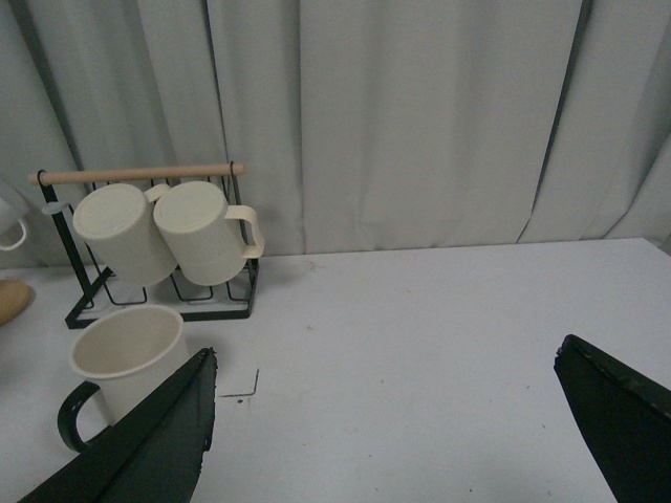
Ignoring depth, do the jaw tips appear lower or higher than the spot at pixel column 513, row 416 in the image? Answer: The jaw tips are higher in the image.
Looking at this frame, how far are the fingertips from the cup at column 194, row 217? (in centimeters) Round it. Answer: Close to 36cm.
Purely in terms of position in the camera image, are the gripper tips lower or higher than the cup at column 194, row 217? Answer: In the camera image, the gripper tips appear lower than the cup at column 194, row 217.
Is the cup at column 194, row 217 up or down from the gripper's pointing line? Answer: It's down in the gripper's frame.
